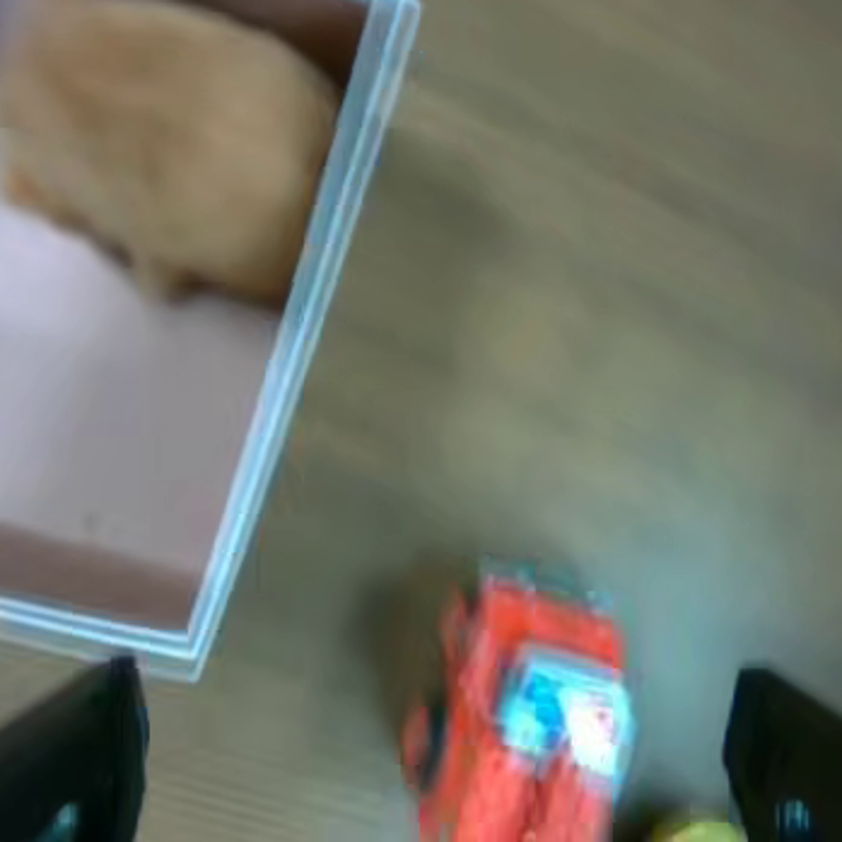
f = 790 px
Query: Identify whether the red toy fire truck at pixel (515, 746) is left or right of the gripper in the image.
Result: Right.
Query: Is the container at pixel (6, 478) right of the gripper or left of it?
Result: Left.
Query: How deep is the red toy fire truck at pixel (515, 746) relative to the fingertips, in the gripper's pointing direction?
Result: 10.5 centimeters.
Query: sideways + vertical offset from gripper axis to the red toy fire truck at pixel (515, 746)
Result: Right by 1.9 centimeters / down by 12.6 centimeters.
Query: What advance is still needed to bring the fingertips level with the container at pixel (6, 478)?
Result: 16.7 centimeters.
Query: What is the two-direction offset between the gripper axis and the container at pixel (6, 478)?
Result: Left by 15.9 centimeters / down by 6.7 centimeters.
